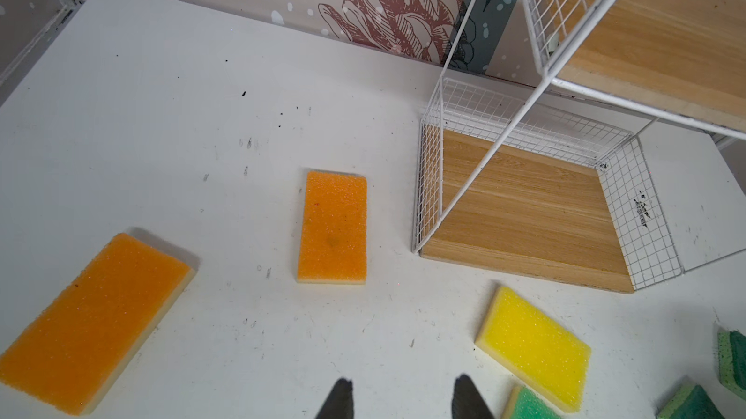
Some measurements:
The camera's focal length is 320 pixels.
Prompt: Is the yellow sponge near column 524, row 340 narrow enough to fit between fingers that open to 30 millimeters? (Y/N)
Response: N

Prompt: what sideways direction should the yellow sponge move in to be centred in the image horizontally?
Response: left

